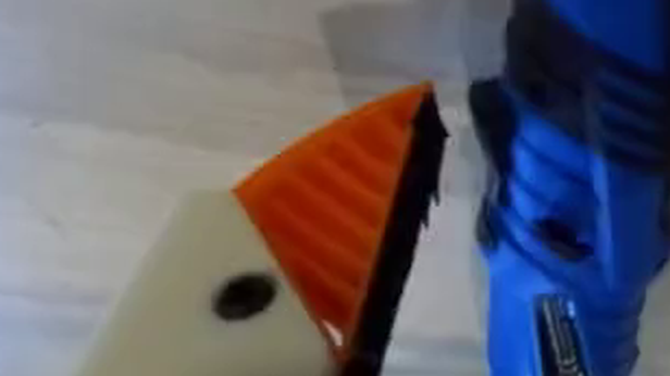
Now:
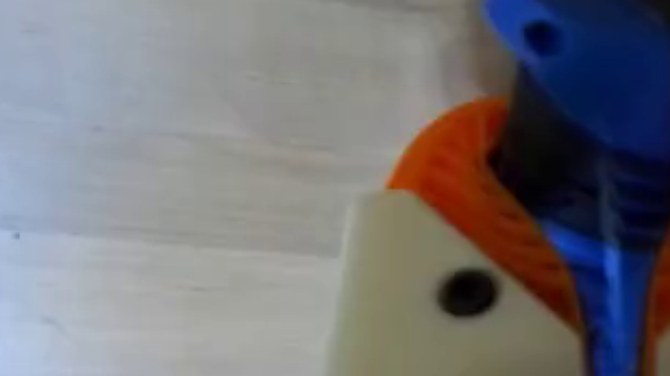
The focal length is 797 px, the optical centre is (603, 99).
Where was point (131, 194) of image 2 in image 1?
[152, 88]
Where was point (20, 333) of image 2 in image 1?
[14, 229]
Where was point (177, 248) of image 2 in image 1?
[190, 150]
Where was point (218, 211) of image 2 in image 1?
[238, 114]
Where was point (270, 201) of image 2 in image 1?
[292, 106]
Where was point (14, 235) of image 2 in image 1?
[24, 122]
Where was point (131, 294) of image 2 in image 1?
[135, 195]
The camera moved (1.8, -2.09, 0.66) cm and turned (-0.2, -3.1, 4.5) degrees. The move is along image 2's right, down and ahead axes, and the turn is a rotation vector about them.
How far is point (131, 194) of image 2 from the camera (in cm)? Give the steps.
Match in image 1: (152, 88)
Lens distortion: small
Corrected for the turn = (152, 88) rotated by (0.2, 3.1, -4.5) degrees = (208, 118)
Disparity in x = 208 - 131 = 77 px
Pixels from centre = 208 - 603 = -395 px
Depth = (focal length * move right - pixels from centre * move ahead) / disparity = (797 * 1.8 - (-395) * 0.66) / 77 = (1434.6 - (-260.7)) / 77 = 1695.3 / 77 = 22.0 cm
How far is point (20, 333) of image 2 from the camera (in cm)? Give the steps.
Match in image 1: (14, 229)
Lens distortion: small
Corrected for the turn = (14, 229) rotated by (0.2, 3.1, -4.5) degrees = (90, 264)
Disparity in x = 90 - 20 = 70 px
Pixels from centre = 90 - 603 = -513 px
Depth = (focal length * move right - pixels from centre * move ahead) / disparity = (797 * 1.8 - (-513) * 0.66) / 70 = (1434.6 - (-338.58)) / 70 = 1773.18 / 70 = 25.3 cm
